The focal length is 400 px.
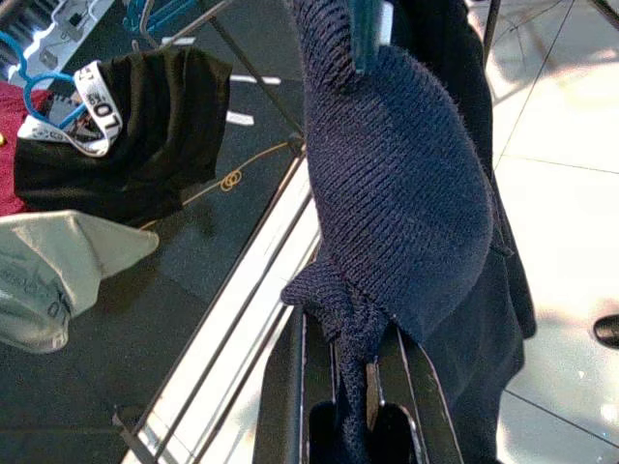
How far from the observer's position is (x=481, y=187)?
9.0 centimetres

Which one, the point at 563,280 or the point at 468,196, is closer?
the point at 468,196

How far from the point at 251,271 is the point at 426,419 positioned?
1.133 m

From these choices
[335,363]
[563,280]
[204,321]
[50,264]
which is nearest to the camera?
[335,363]

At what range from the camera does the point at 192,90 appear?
20.59 inches

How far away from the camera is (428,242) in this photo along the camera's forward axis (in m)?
0.083

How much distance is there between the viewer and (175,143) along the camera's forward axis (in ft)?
1.801

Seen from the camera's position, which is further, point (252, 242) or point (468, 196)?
point (252, 242)

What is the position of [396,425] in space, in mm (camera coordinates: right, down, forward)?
(15, 33, 66)

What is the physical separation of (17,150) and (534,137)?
1087 mm

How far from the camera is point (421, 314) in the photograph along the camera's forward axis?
0.083 metres

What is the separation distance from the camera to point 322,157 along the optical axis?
0.281 feet

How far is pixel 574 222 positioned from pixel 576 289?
16.0cm

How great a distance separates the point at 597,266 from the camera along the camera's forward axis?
32.90 inches

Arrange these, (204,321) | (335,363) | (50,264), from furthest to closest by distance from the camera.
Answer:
1. (204,321)
2. (50,264)
3. (335,363)

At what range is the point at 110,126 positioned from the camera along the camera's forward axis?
51.0 centimetres

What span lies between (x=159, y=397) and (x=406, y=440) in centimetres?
122.9

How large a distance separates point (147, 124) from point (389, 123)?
52.1cm

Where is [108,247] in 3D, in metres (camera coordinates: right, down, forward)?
(-0.271, 0.024, 0.526)

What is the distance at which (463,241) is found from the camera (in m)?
0.089

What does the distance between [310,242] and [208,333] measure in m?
0.404

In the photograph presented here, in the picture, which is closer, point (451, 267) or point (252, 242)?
point (451, 267)

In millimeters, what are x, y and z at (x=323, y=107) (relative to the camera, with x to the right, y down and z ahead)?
(3, -26, 82)
